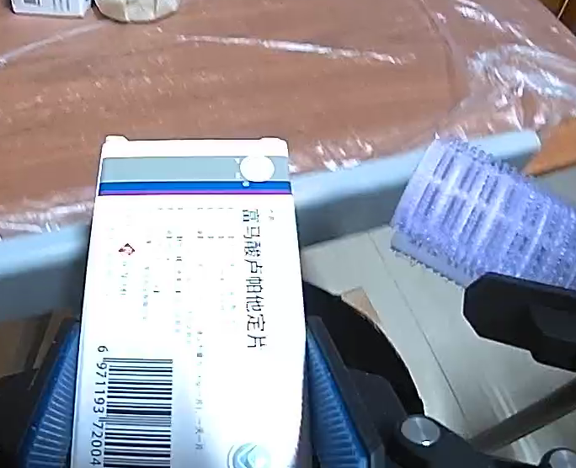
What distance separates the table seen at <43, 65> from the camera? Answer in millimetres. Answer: 228 mm
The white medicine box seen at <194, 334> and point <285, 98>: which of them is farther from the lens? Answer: point <285, 98>
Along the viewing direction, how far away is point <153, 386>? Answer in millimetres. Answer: 101 mm
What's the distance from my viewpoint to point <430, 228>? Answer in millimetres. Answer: 132 mm
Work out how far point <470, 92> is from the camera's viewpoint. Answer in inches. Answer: 11.3 in
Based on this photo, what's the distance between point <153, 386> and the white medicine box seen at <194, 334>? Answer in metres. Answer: 0.014 m
